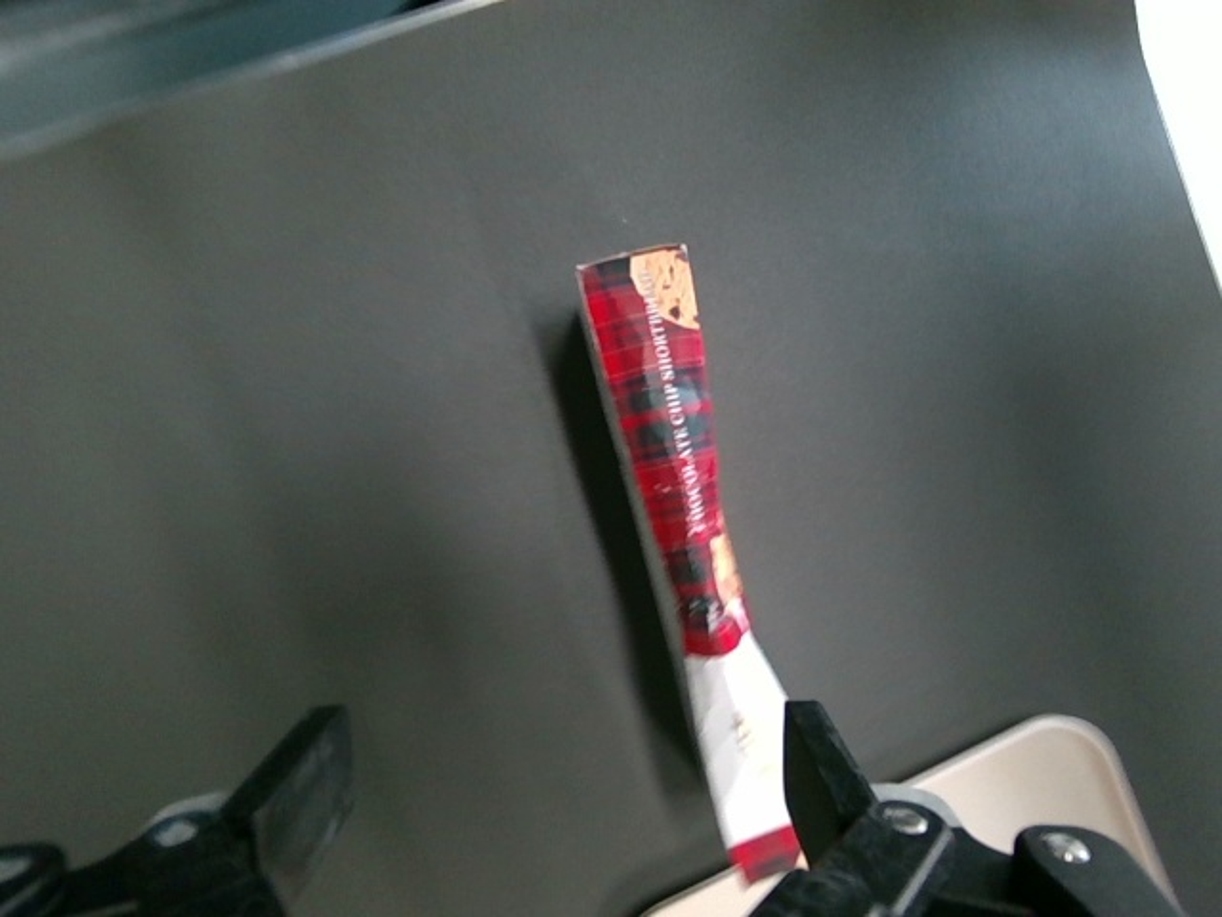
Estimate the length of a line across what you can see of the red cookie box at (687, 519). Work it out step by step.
Real size: about 24.0 cm
Edge pixels: (629, 252), (765, 875)
Size in the image = sqrt((765 - 629)^2 + (875 - 252)^2) = 638 px
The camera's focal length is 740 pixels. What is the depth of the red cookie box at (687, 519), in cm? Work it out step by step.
Depth = focal length * real size / size in the image = 740 * 24.0 / 638 = 27.8 cm
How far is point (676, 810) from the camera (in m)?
0.351
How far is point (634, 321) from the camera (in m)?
0.256
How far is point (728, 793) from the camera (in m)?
0.287
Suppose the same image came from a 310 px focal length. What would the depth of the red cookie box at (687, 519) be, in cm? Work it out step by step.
Depth = focal length * real size / size in the image = 310 * 24.0 / 638 = 11.7 cm
